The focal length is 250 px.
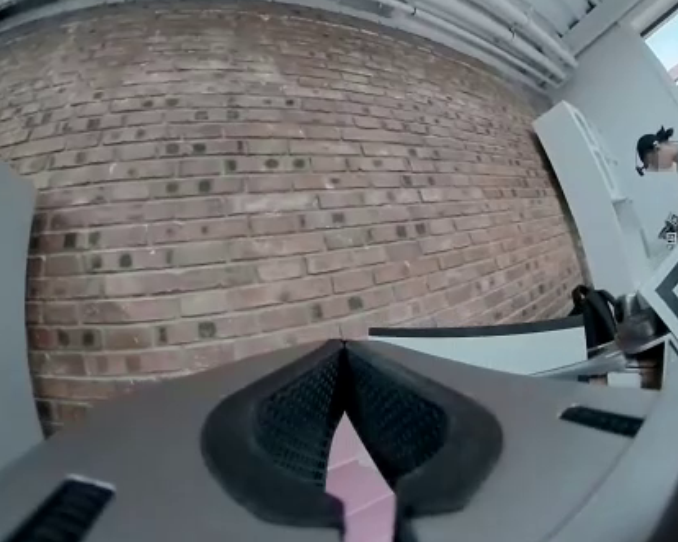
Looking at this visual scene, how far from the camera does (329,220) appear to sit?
67.2 cm

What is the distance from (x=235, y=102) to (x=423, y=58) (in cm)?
107.4

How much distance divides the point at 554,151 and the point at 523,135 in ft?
0.738

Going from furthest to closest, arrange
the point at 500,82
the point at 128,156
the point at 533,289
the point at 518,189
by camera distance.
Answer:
the point at 500,82 → the point at 518,189 → the point at 533,289 → the point at 128,156

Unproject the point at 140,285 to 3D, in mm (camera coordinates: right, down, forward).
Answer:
(-457, 53, 497)

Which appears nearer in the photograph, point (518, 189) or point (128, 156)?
point (128, 156)

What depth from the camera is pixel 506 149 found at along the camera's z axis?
1.056 meters

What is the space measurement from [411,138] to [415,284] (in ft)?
1.818

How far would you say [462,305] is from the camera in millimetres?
780

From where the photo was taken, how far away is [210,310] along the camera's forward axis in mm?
545

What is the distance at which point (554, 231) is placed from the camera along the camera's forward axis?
108.4cm

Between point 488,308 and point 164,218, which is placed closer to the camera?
point 164,218

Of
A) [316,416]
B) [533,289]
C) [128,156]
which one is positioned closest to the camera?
[316,416]

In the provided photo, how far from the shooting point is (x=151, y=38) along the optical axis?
0.534 m

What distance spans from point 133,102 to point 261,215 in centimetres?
55.8

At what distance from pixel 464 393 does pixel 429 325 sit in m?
0.712

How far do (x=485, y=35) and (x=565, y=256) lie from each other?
151.7cm

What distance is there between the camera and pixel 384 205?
737 mm

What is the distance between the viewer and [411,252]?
744 mm

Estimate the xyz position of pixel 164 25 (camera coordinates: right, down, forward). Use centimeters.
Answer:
(-71.6, -91.0, 55.3)

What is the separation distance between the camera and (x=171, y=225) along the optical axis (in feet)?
1.754

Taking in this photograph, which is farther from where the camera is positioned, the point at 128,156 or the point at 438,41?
the point at 438,41

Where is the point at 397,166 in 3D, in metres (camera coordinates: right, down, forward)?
(0.201, -0.356, 0.779)
